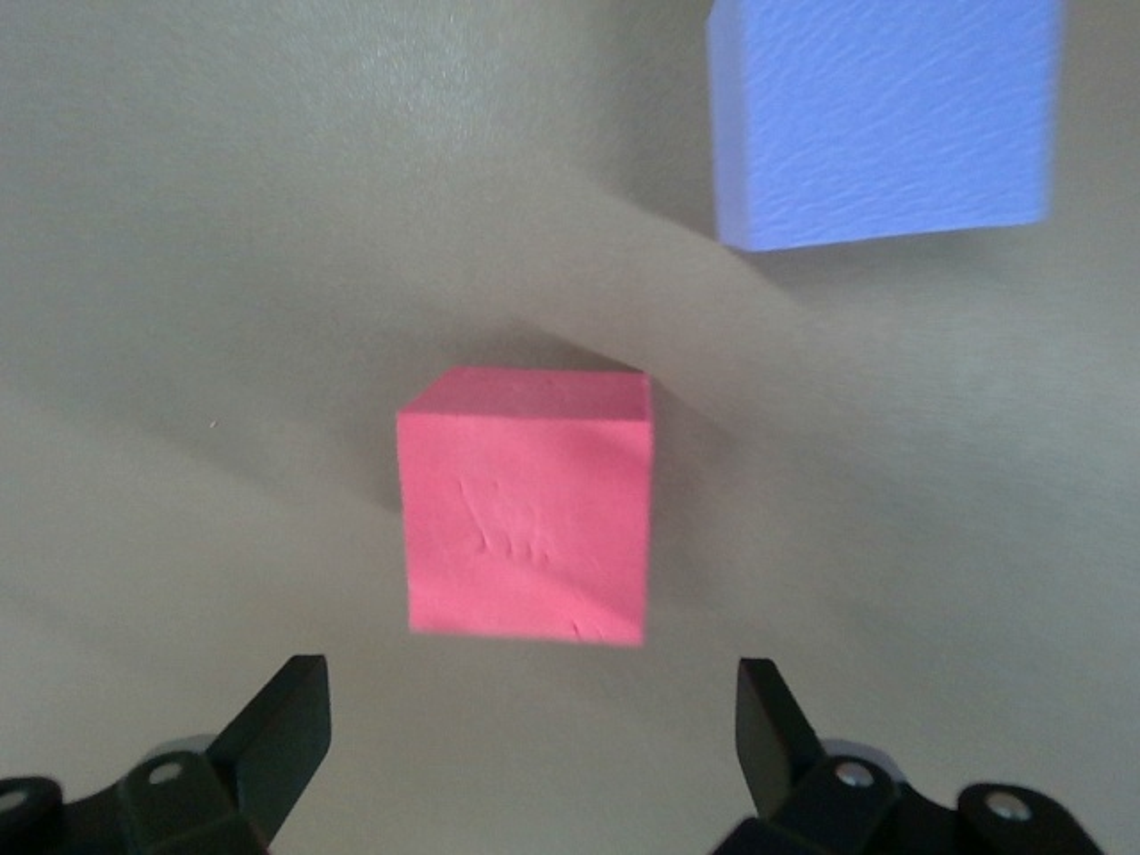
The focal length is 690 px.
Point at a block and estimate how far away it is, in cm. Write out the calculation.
Pixel: (524, 464)
Edges: (403, 500), (649, 509)
Size in pixels = √((649 − 403)² + (509 − 500)²) = 246 px
True size ≈ 6.0 cm
Depth = focal length × true size ÷ size in pixels = 690 × 6.0 ÷ 246 = 16.8 cm
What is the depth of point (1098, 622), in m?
0.23
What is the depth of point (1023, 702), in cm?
24.0
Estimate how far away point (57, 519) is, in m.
0.25
